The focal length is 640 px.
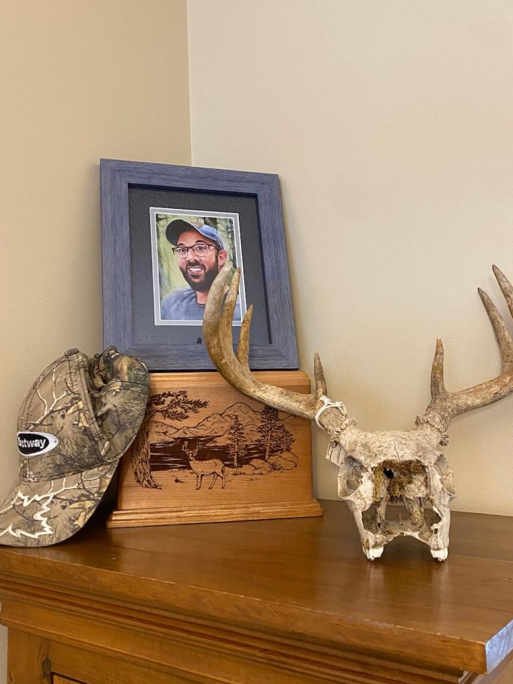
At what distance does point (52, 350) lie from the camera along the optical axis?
1.13m

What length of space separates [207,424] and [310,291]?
383mm

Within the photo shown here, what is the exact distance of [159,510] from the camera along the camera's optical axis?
1.01 m

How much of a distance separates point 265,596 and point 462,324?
63 centimetres

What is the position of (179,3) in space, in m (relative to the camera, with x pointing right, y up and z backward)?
(-0.18, 0.78, -1.48)

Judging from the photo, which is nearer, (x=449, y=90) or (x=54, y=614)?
(x=54, y=614)

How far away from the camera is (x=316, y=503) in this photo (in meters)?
1.07

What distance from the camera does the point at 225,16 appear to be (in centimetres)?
144

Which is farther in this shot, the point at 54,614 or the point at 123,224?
the point at 123,224

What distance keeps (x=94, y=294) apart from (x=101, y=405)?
331 mm

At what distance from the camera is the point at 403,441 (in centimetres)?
80

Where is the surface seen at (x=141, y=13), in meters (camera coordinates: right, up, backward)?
(-0.24, 0.70, -1.37)

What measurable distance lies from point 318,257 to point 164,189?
33 cm

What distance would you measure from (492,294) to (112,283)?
665 millimetres

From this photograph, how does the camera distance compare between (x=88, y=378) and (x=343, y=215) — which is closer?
(x=88, y=378)

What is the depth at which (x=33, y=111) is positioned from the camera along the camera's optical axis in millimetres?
1129

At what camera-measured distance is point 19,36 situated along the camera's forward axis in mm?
1118

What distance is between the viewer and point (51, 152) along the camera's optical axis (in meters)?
1.15

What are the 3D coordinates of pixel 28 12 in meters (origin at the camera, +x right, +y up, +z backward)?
(-0.40, 0.58, -1.14)

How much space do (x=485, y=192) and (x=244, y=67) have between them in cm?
62

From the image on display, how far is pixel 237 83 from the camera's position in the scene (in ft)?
4.61
